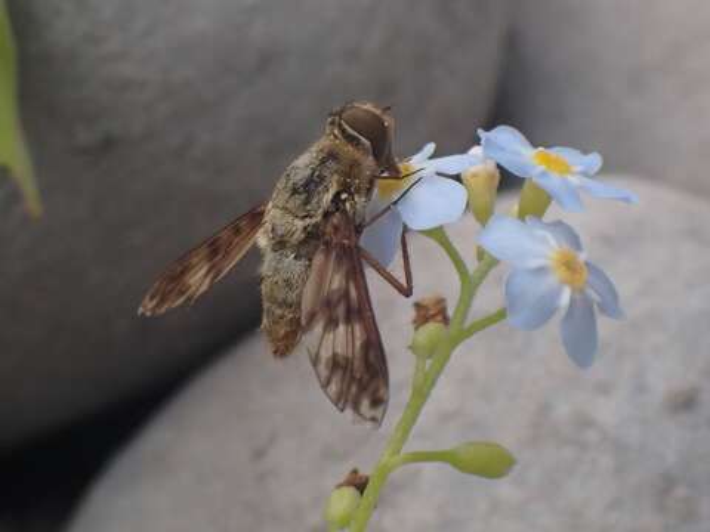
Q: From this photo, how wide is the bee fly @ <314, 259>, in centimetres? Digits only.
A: 1.1
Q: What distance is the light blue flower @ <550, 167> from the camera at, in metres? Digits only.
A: 0.071
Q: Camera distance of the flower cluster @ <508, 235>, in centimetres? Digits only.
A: 6.7
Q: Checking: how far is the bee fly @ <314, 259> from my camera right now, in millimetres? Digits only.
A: 77
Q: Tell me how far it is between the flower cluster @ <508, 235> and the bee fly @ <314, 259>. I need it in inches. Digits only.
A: 0.5
